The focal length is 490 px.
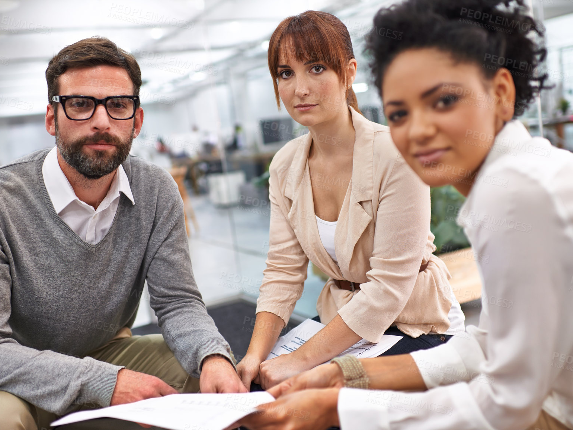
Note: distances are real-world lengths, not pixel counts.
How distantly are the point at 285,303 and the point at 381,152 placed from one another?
1.82ft

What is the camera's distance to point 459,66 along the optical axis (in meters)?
0.75

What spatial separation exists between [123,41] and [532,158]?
3696 millimetres

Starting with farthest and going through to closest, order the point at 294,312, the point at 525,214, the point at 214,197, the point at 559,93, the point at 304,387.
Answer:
the point at 214,197
the point at 294,312
the point at 559,93
the point at 304,387
the point at 525,214

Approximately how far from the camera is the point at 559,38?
7.57ft

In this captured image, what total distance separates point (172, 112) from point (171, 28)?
2.14 feet

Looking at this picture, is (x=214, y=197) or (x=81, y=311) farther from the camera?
(x=214, y=197)

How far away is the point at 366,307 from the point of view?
1.32 m

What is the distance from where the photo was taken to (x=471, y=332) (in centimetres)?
98

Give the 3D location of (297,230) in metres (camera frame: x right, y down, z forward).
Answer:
(0.03, 0.05, 1.54)

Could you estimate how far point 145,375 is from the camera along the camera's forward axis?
127cm

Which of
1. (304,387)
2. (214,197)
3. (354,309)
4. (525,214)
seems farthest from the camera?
(214,197)

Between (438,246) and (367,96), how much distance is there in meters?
0.91

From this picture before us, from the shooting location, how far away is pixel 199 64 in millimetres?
3884

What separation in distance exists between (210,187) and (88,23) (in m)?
1.58

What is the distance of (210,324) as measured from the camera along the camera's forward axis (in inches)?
57.5

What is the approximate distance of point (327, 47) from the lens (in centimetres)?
137

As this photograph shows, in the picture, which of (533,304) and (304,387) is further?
(304,387)

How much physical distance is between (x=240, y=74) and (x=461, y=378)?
3.08 m

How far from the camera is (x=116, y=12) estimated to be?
3.73 m

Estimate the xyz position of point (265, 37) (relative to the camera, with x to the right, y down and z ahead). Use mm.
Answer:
(-148, -1240, 3411)

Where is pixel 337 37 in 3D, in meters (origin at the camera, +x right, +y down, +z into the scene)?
(0.15, -0.51, 1.40)

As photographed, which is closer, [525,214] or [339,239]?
[525,214]
